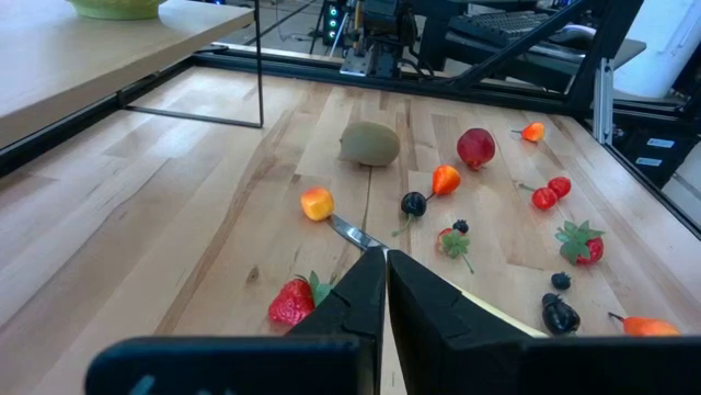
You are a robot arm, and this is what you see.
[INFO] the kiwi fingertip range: 0.32 metres
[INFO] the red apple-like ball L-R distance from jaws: right 0.14 metres
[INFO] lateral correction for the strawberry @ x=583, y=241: right
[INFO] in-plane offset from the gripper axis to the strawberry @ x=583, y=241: right 0.20 metres, down 0.09 metres
